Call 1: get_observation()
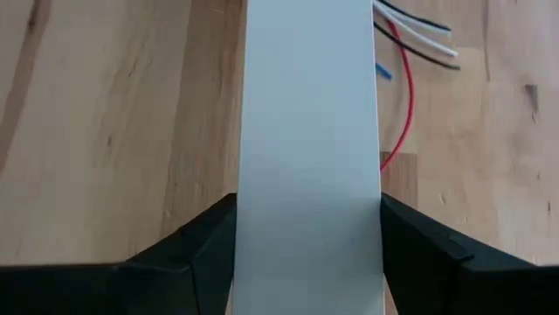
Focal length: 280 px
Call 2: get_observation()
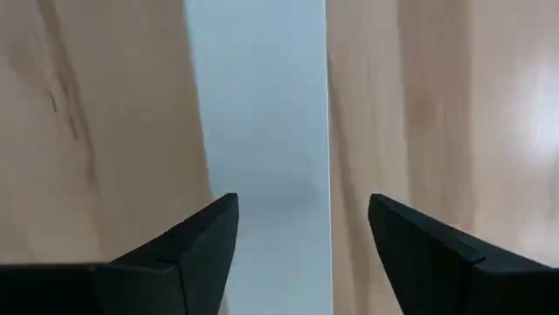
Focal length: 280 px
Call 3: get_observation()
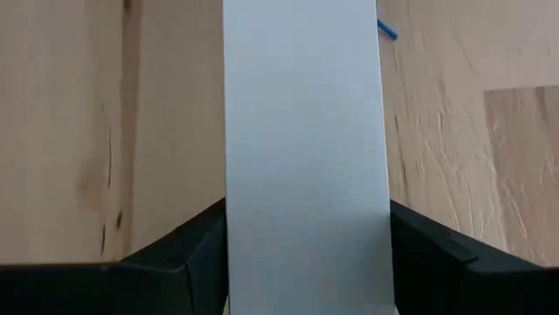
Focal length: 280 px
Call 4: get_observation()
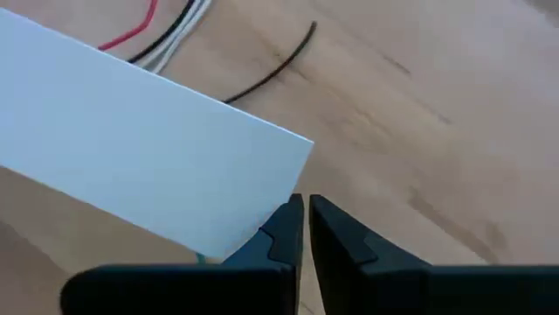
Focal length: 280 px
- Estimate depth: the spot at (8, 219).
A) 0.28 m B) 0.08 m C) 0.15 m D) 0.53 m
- C) 0.15 m
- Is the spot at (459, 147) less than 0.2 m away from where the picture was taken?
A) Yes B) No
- A) Yes
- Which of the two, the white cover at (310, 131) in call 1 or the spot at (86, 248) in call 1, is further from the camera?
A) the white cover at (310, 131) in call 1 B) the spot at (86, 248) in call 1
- B) the spot at (86, 248) in call 1
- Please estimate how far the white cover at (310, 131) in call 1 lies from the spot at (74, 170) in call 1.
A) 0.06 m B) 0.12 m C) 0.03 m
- B) 0.12 m
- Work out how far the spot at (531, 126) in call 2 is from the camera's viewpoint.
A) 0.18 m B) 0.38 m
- A) 0.18 m
